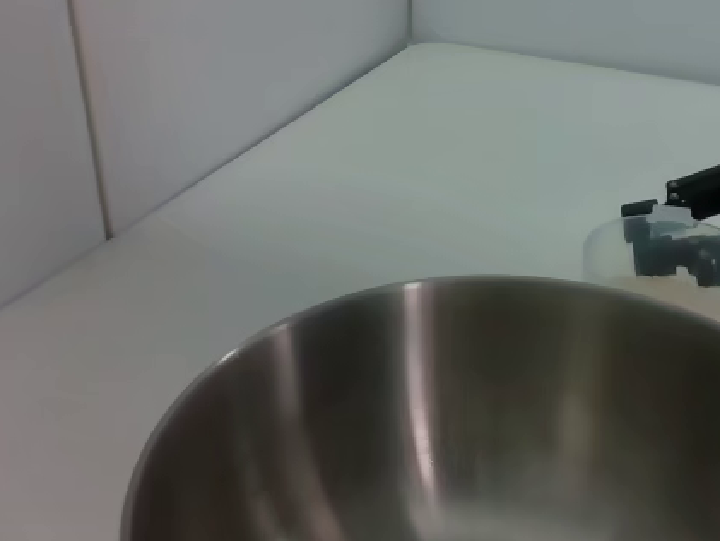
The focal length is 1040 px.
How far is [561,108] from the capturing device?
0.76 metres

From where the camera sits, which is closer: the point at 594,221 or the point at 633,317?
the point at 633,317

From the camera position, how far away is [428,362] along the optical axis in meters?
0.40

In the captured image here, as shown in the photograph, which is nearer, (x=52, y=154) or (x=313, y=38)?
(x=52, y=154)

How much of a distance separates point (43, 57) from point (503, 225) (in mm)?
268

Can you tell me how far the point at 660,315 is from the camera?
0.38 m

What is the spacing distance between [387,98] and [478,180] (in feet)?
0.50

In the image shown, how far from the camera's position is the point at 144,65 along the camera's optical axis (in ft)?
1.95

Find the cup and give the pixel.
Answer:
[607,250]

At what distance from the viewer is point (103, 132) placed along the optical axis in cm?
58.0

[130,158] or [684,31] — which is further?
[684,31]

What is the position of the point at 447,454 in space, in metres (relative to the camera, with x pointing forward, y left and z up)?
(0.406, -0.034, -0.072)

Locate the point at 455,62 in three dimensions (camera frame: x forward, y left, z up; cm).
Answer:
(84.4, -7.8, 17.0)

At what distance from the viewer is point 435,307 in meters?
0.40

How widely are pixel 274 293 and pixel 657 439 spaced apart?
23.6 cm

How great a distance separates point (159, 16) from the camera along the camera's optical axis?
594 mm

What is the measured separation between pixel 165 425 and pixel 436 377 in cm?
12.1

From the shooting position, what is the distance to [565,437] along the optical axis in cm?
40.1

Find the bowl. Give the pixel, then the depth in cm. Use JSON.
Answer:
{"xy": [531, 485], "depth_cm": 40.4}
